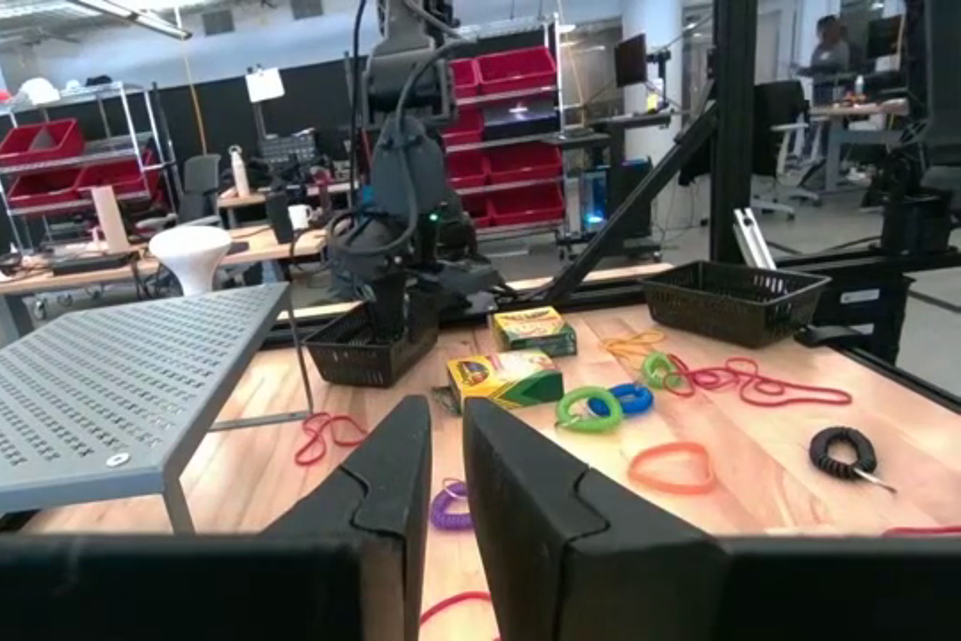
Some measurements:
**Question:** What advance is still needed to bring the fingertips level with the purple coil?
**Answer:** 0.225 metres.

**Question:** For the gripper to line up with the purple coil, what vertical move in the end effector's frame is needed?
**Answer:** Down by 0.203 metres.

